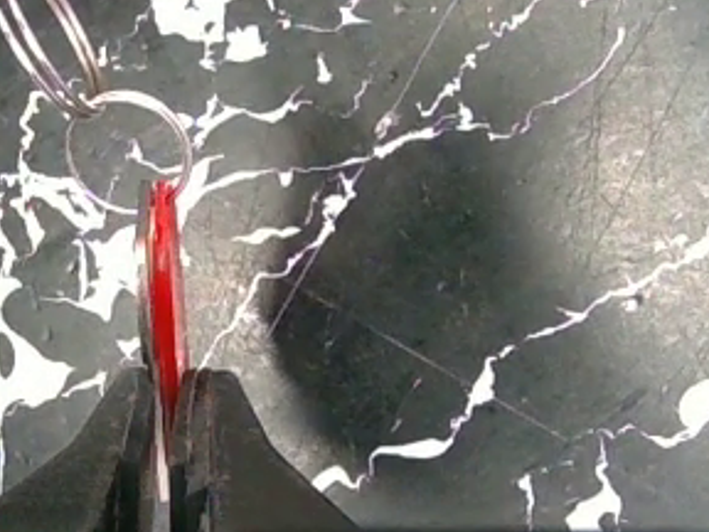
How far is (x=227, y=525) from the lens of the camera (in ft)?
0.267

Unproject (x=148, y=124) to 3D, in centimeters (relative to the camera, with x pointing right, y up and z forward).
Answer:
(-4.0, 2.7, 18.5)

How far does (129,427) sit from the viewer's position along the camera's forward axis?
4.40 inches

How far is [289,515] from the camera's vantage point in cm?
8.7

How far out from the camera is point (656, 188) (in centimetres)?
17.5

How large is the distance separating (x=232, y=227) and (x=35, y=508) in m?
0.104

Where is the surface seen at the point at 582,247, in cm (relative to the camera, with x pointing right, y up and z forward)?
(4.0, 0.3, 17.8)

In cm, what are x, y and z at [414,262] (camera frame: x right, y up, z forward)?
(1.1, 0.1, 18.2)

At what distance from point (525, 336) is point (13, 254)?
10.2cm

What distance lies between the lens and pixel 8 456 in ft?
0.658

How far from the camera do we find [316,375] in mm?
189

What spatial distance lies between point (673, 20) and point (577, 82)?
0.059 feet

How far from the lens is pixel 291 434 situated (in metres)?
0.191

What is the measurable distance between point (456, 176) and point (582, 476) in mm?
60

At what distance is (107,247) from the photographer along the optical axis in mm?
190

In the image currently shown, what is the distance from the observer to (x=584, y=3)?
0.171m

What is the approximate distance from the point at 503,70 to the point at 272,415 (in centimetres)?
7.8
